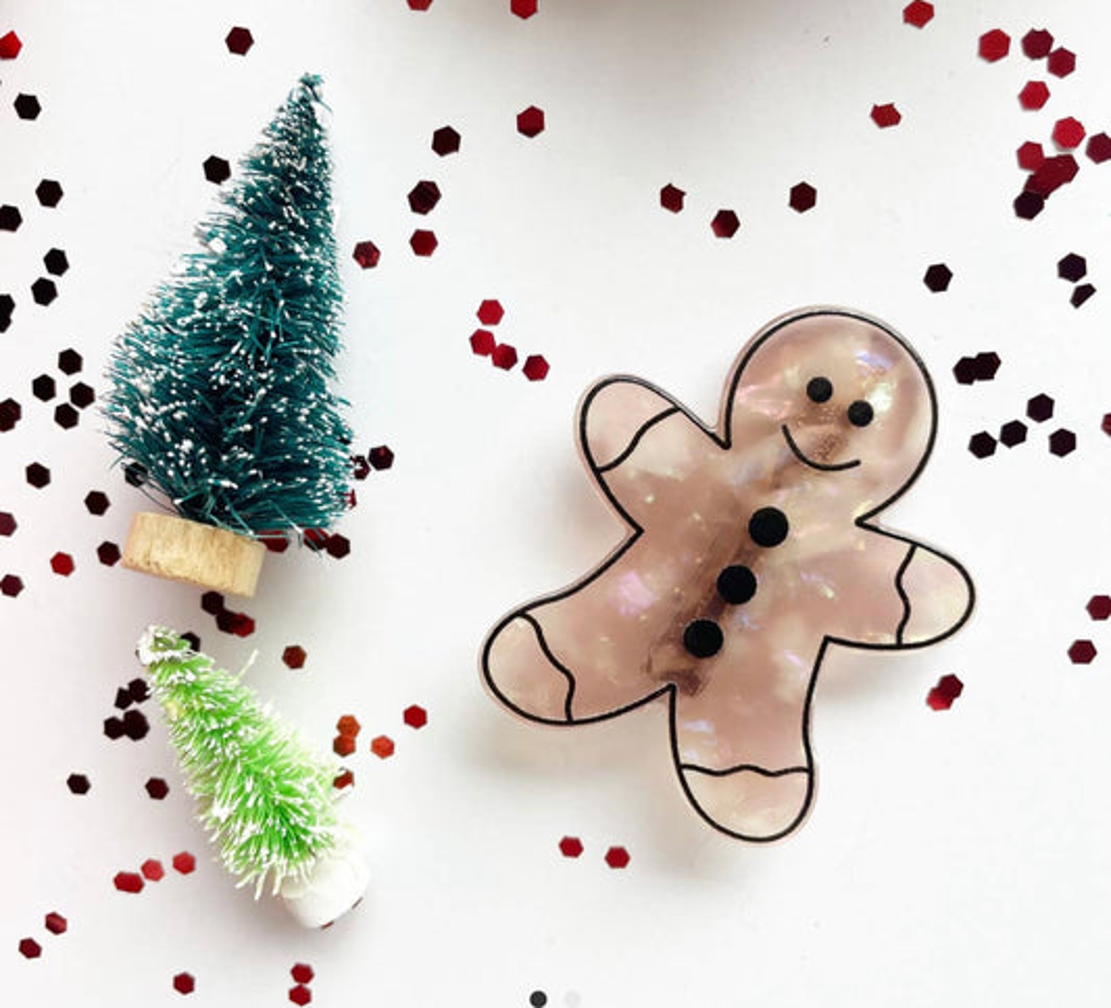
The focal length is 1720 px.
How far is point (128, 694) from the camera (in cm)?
18.4
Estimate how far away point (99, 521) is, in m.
0.184
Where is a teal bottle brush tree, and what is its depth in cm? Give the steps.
Position in the image: (238, 371)
Endpoints: (196, 584), (301, 80)
Apparent span = √((301 - 196)² + (584 - 80)²) = 515 px
Physical span ≈ 5.1 cm
Distance = focal length · physical span / apparent span = 1720 · 5.1 / 515 = 17.0 cm
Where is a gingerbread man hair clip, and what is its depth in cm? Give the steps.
Position in the image: (745, 563)
Endpoints: (611, 717), (886, 325)
Apparent span = √((886 - 611)² + (717 - 325)²) = 479 px
Physical span ≈ 4.9 cm
Distance = focal length · physical span / apparent span = 1720 · 4.9 / 479 = 17.6 cm
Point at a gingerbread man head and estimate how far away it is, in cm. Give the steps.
Position in the image: (834, 405)
Endpoints: (745, 355), (926, 457)
Apparent span = √((926 - 745)² + (457 - 355)²) = 208 px
Physical span ≈ 2.1 cm
Distance = focal length · physical span / apparent span = 1720 · 2.1 / 208 = 17.4 cm
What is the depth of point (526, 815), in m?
0.184
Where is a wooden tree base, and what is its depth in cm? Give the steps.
Position in the image: (194, 552)
Endpoints: (128, 538), (259, 569)
Apparent span = √((259 - 128)² + (569 - 538)²) = 135 px
Physical span ≈ 1.3 cm
Distance = focal length · physical span / apparent span = 1720 · 1.3 / 135 = 16.6 cm
